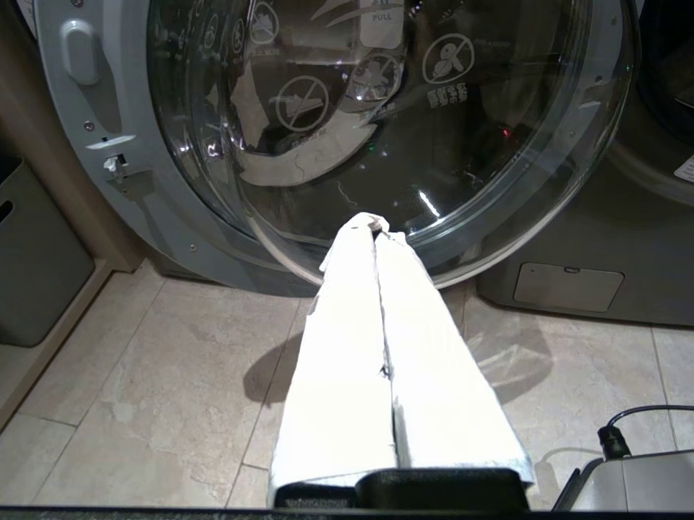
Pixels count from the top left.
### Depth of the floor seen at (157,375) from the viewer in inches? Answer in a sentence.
The depth is 35.4 inches.

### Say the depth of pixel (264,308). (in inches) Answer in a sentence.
The depth is 38.7 inches.

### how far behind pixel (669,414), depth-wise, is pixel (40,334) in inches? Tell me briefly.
Estimated 6.3 inches.

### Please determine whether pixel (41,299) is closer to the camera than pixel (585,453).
No.

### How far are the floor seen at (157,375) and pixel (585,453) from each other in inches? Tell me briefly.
Roughly 29.8 inches in a straight line.

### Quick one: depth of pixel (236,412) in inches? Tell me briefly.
32.8 inches, roughly.

